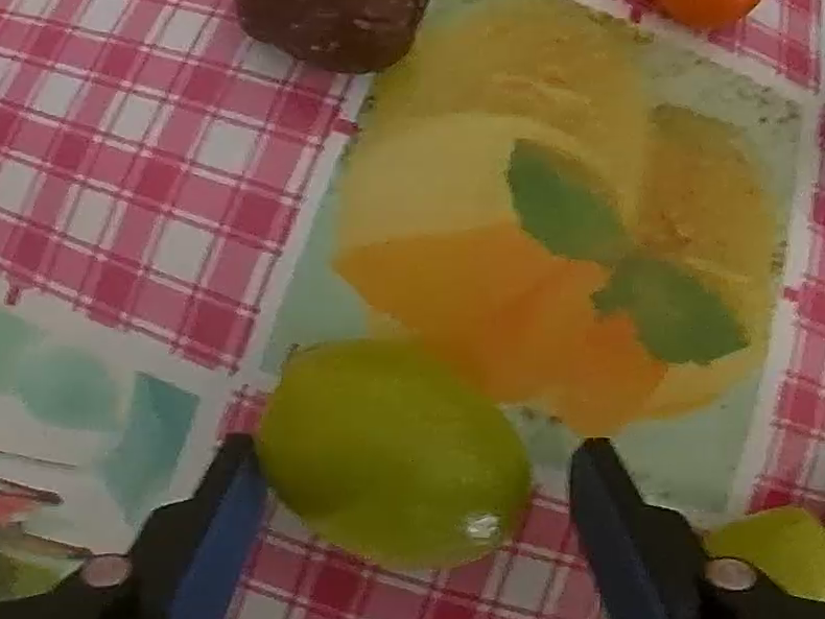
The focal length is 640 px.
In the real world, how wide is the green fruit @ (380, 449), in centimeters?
4.9

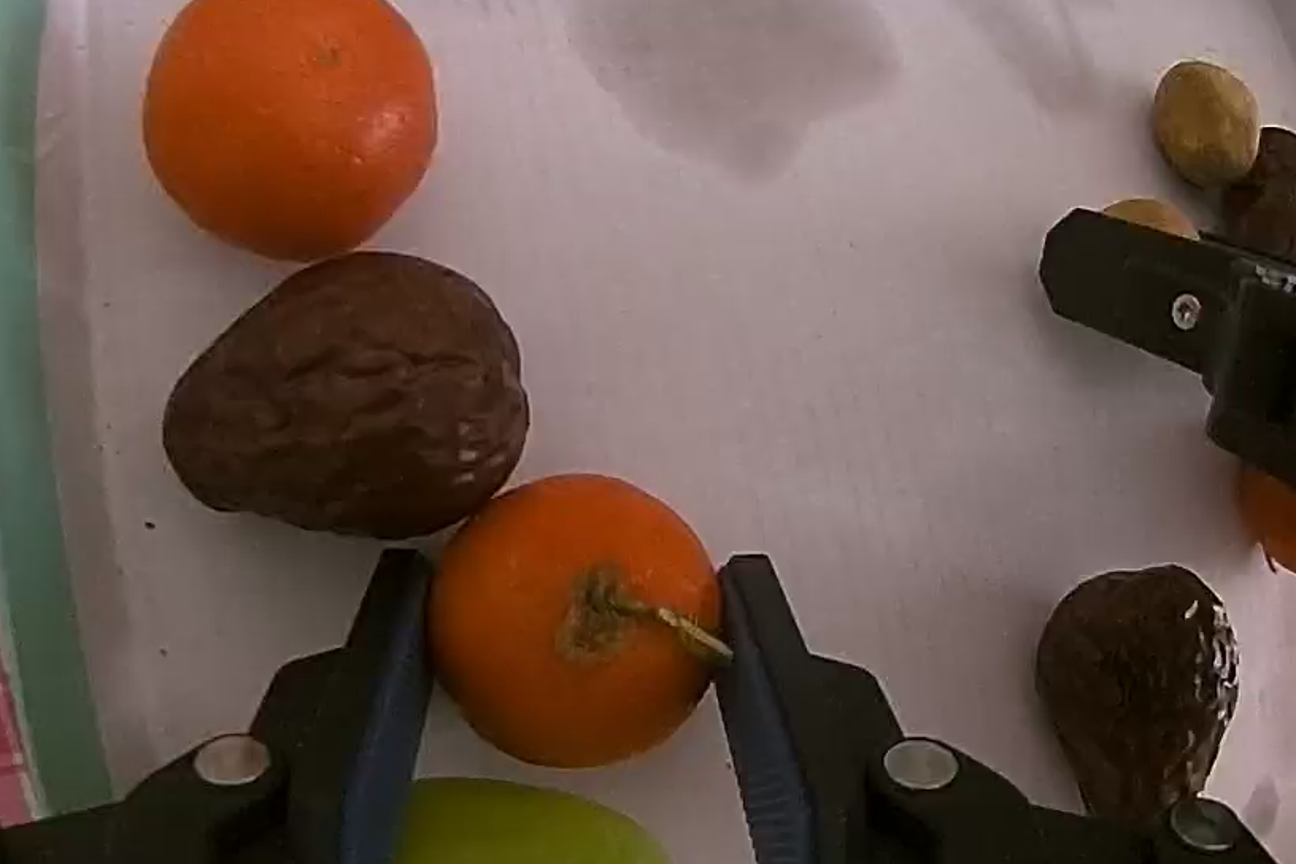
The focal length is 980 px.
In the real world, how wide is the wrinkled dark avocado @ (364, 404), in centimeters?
4.1

